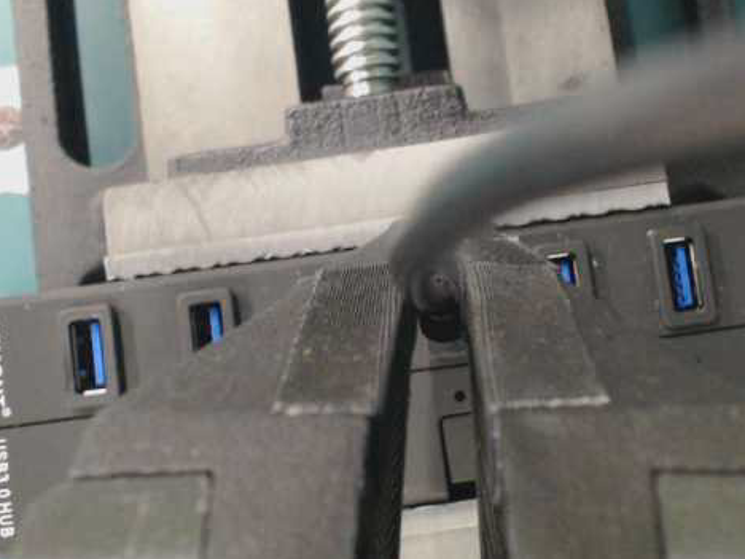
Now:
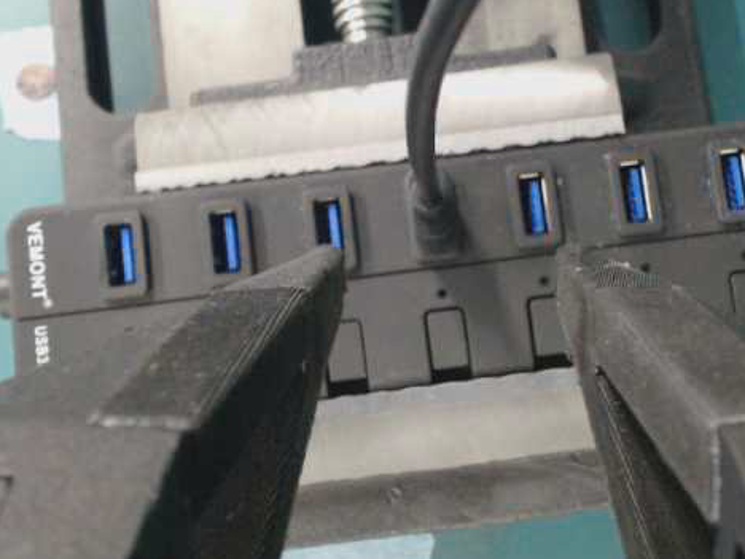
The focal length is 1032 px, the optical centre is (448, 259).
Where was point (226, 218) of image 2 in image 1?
[210, 310]
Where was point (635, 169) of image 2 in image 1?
[682, 247]
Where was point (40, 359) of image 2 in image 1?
[0, 475]
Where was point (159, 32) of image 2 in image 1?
[135, 80]
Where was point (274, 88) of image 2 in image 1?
[264, 154]
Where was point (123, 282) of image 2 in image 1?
[93, 386]
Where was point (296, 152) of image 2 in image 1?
[290, 230]
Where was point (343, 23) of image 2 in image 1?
[342, 72]
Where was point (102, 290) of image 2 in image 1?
[68, 397]
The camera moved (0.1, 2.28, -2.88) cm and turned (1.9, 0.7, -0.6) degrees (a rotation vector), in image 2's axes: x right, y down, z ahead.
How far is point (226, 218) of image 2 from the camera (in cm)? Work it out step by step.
Match in image 1: (210, 310)
Lens distortion: small
Without the rotation = (210, 310) rotated by (-1.9, -0.7, 0.6) degrees = (195, 342)
Disparity in y = 342 − 218 = 124 px
Pixels from centre = 342 − 259 = 83 px
Depth = (focal length × move down − pixels from centre × move ahead) ÷ disparity = (1032 × 2.28 − 83 × (-2.88)) ÷ 124 = (2352.96 − (-239.04)) ÷ 124 = 2592 ÷ 124 = 20.9 cm
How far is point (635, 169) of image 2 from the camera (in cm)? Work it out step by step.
Match in image 1: (682, 247)
Lens distortion: small
Without the rotation = (682, 247) rotated by (-1.9, -0.7, 0.6) degrees = (669, 284)
Disparity in y = 284 − 169 = 115 px
Pixels from centre = 284 − 259 = 25 px
Depth = (focal length × move down − pixels from centre × move ahead) ÷ disparity = (1032 × 2.28 − 25 × (-2.88)) ÷ 115 = (2352.96 − (-72)) ÷ 115 = 2424.96 ÷ 115 = 21.1 cm
